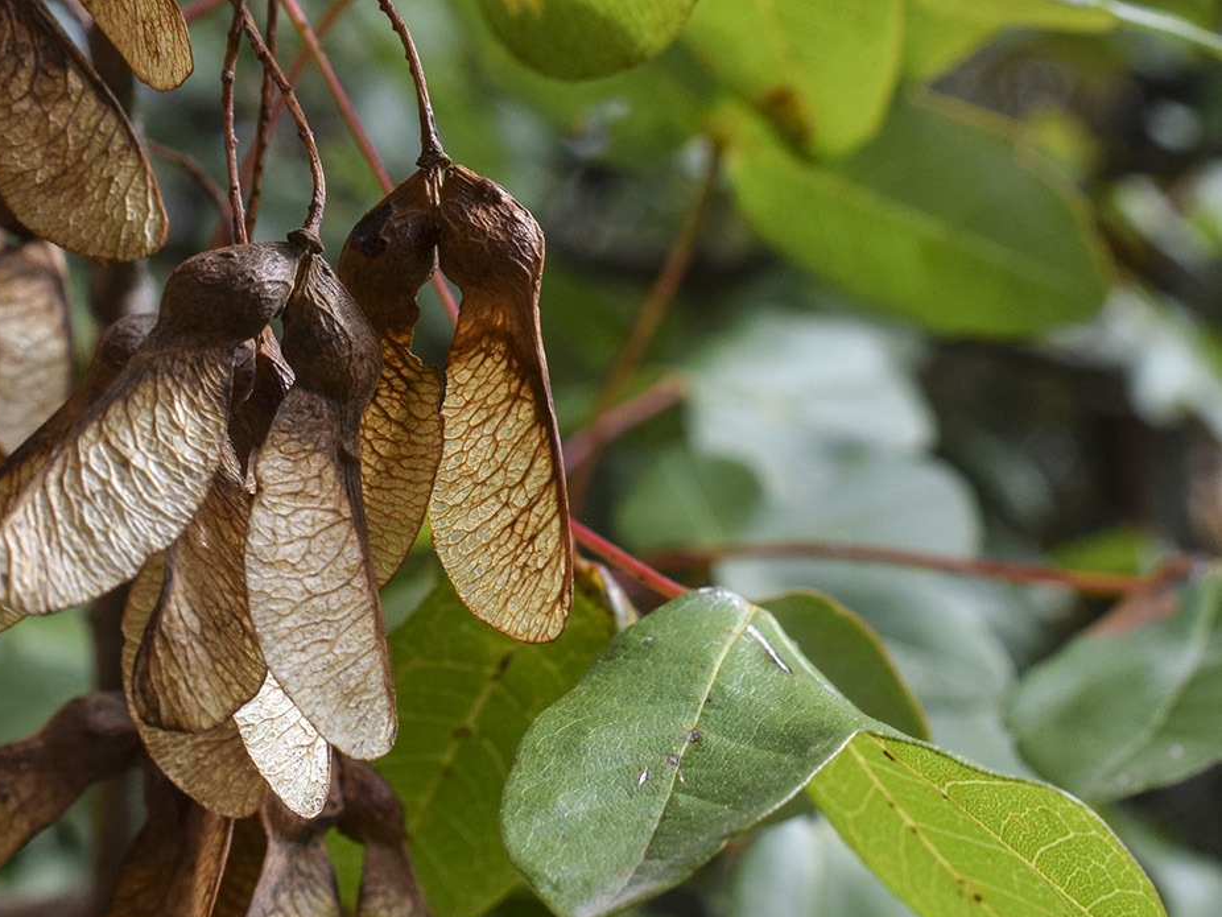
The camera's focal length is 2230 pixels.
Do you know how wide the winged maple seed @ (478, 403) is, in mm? 8
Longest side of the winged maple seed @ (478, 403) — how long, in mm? 22
